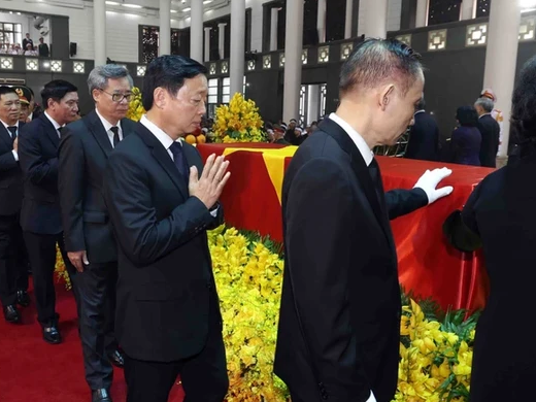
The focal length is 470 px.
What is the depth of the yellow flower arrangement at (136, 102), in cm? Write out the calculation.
Endpoints: (138, 88), (132, 120)
Real span ≈ 32.9 cm
Apparent span = sqrt((138 - 132)^2 + (120 - 88)^2) = 33 px
Distance = focal length * real span / apparent span = 470 * 32.9 / 33 = 468.6 cm
